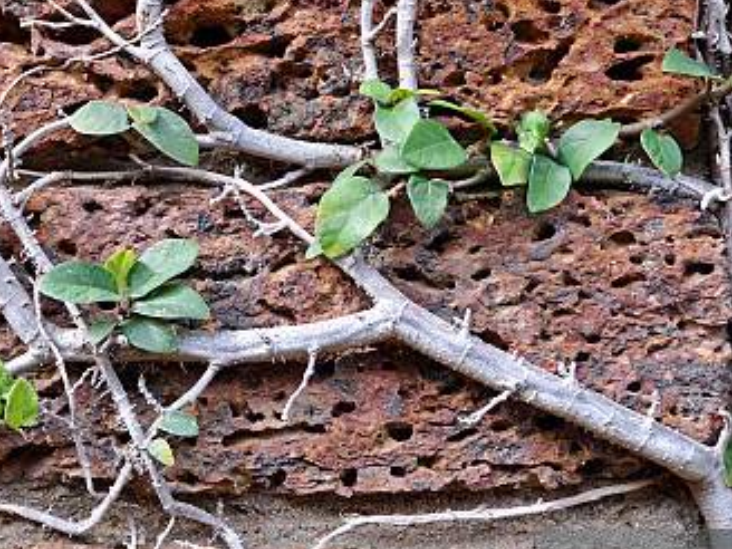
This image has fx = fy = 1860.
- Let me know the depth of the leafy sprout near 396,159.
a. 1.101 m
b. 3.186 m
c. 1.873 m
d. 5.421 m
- a. 1.101 m
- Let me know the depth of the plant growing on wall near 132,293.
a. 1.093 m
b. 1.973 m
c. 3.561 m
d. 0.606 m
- a. 1.093 m
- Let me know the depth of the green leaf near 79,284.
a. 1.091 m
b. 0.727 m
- a. 1.091 m
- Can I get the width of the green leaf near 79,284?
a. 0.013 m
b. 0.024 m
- b. 0.024 m
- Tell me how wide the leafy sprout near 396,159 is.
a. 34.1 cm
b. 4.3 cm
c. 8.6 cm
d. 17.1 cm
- c. 8.6 cm
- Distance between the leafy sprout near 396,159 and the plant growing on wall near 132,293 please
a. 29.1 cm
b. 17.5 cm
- b. 17.5 cm
